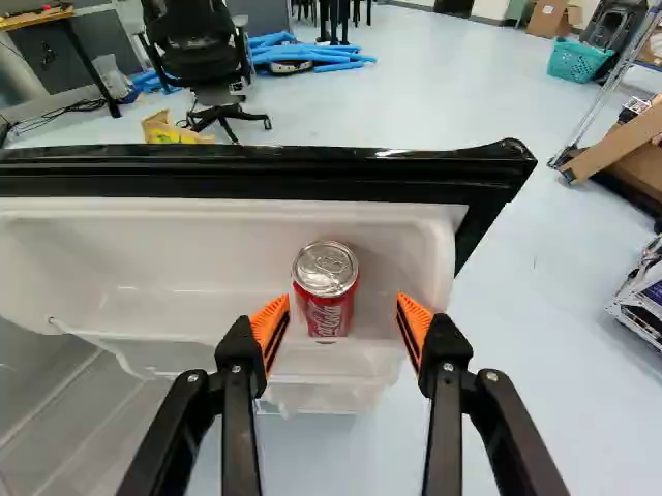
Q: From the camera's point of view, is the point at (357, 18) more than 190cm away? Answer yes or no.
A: yes
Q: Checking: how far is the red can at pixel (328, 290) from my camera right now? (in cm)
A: The red can at pixel (328, 290) appears at a camera distance of 18.2cm.
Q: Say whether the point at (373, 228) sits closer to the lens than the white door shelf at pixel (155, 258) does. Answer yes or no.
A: yes
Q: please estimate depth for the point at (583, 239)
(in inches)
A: The point at (583, 239) appears at a camera distance of 48.4in.
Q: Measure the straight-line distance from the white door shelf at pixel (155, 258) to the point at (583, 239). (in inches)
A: From the white door shelf at pixel (155, 258) to the point at (583, 239) it is 67.9in.
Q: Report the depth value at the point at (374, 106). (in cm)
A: The point at (374, 106) appears at a camera distance of 219.1cm.
